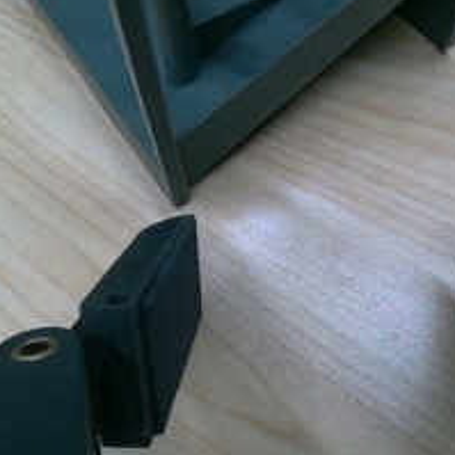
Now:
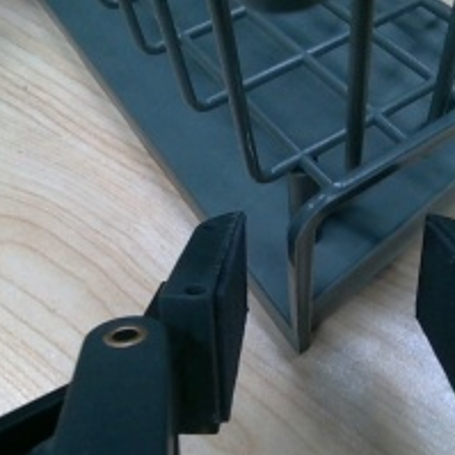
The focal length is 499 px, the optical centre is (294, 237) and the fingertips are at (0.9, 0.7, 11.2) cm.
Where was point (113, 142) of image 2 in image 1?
out of view
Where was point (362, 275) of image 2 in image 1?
[235, 115]
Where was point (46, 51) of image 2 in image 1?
out of view
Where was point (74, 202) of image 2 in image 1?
out of view
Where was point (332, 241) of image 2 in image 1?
[209, 80]
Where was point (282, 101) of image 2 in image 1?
out of view
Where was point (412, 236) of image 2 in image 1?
[295, 81]
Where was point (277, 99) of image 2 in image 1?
out of view
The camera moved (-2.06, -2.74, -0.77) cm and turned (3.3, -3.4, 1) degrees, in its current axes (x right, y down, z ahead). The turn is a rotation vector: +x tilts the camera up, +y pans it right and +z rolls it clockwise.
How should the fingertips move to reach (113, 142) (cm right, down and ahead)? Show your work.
Match in image 1: out of view, so can't triangulate
Depth ≈ 17.5 cm
Right of the camera = (x − centre x) × depth / focal length = (113 − 294) × 17.5 / 499 = -6.3 cm
Down from the camera = (y − centre y) × depth / focal length = (142 − 237) × 17.5 / 499 = -3.3 cm
Offset = (right, down, depth) − fingertips = (-6.3, -3.3, 17.5) − (0.9, 0.7, 11.2) = (-7.2, -4.0, 6.3) cm
Between the fingers? no
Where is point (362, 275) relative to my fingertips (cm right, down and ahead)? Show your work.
Match in image 1: (235, 115)
Lens distortion: small
Without the rotation = (235, 115) rotated by (-3.3, 3.4, -1) degrees = (264, 146)
Parallax in y = 146 − 275 = -129 px
Pixels from centre = 146 − 237 = -91 px
Depth = (focal length × move down − pixels from centre × move ahead) / parallax = (499 × (-2.74) − (-91) × (-0.77)) / (-129) = (-1367.26 − 70.07) / (-129) = -1437.33 / (-129) = 11.1 cm
Right of the camera = (x − centre x) × depth / focal length = (362 − 294) × 11.1 / 499 = 1.5 cm
Down from the camera = (y − centre y) × depth / focal length = (275 − 237) × 11.1 / 499 = 0.8 cm
Offset = (right, down, depth) − fingertips = (1.5, 0.8, 11.1) − (0.9, 0.7, 11.2) = (0.6, 0.1, -0.1) cm
Between the fingers? yes
